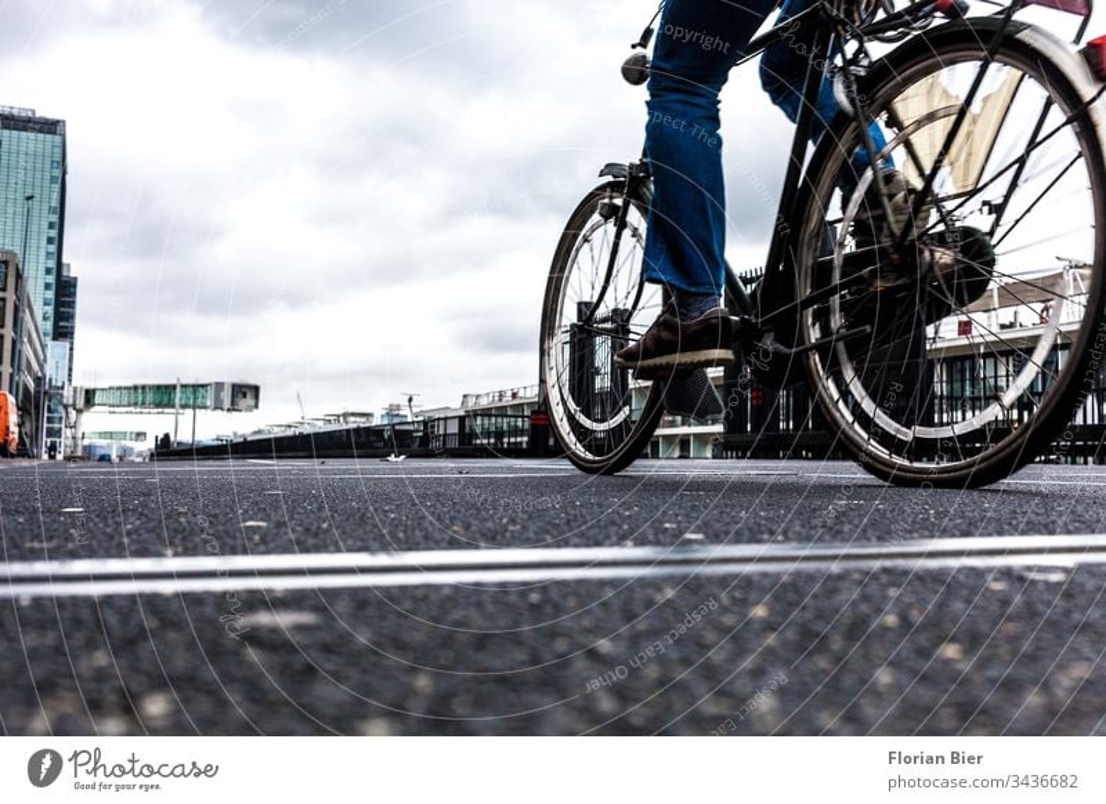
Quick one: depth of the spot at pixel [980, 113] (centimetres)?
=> about 255.4 cm
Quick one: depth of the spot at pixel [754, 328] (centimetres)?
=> about 276.2 cm
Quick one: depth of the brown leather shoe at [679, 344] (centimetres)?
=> about 276.0 cm
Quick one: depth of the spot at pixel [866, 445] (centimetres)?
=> about 266.8 cm
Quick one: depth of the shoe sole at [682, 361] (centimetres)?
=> about 274.6 cm
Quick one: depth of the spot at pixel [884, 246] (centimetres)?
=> about 260.5 cm
